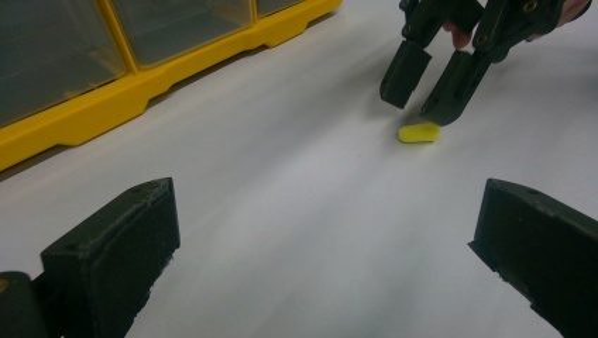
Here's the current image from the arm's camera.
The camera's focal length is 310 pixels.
How far is pixel x=171, y=83 to pixel x=230, y=268?
1: 16.1 cm
2: 25.9 cm
Answer:
1
Pixel x=171, y=83 — depth?
1: 11.9 cm
2: 23.9 cm
3: 3.0 cm
4: 5.9 cm
Answer:
2
Which sits further from the lens, pixel x=145, y=189 or pixel x=309, y=119?
1: pixel x=309, y=119
2: pixel x=145, y=189
Answer:
1
Depth of pixel x=549, y=57 from the viewer?
1: 16.5 cm
2: 9.5 cm
3: 28.8 cm
4: 50.1 cm
Answer:
3
depth from camera for pixel x=459, y=210
1: 17.1 cm
2: 37.2 cm
Answer:
1
What depth does the camera see pixel x=460, y=321 at?
1: 13.2 cm
2: 22.3 cm
Answer:
1
What's the distance to pixel x=230, y=268 from the camera position?
1: 14.9 cm
2: 7.6 cm
Answer:
1
